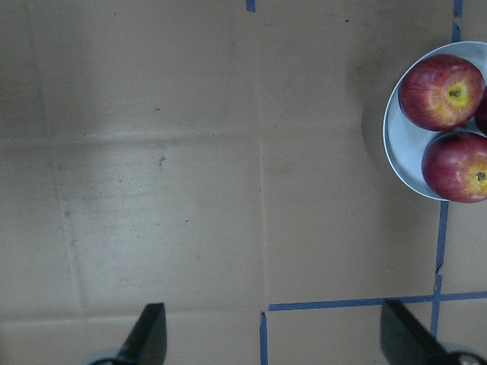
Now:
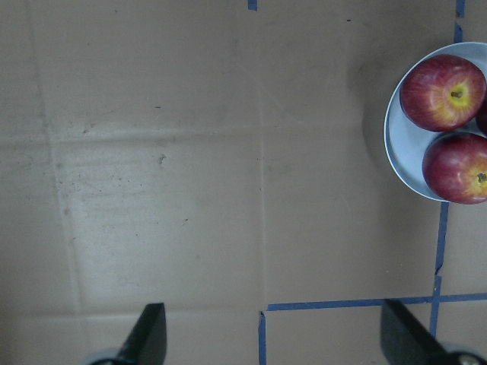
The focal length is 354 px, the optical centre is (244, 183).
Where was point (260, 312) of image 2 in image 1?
[261, 312]
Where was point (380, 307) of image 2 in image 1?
[380, 307]
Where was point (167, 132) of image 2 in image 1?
[167, 134]
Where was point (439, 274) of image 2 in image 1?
[439, 273]
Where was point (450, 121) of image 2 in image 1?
[448, 120]
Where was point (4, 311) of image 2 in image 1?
[6, 313]
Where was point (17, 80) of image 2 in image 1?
[17, 84]
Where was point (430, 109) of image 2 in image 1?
[429, 108]
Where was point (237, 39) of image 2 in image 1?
[236, 41]
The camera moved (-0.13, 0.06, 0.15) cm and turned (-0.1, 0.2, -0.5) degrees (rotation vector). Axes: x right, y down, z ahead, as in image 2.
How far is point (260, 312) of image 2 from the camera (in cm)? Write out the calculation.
Match in image 1: (261, 312)
Lens distortion: small
With the camera's turn undone = (261, 312) rotated by (0.1, -0.2, 0.5) degrees = (259, 311)
Disparity in x = 259 - 260 = -1 px, too small to triangulate
Depth by eye ≈ 47.1 cm
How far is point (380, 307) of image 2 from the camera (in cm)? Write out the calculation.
Match in image 1: (380, 307)
Lens distortion: small
With the camera's turn undone = (380, 307) rotated by (0.1, -0.2, 0.5) degrees = (377, 307)
Disparity in x = 377 - 380 = -3 px, too small to triangulate
Depth by eye ≈ 47.4 cm
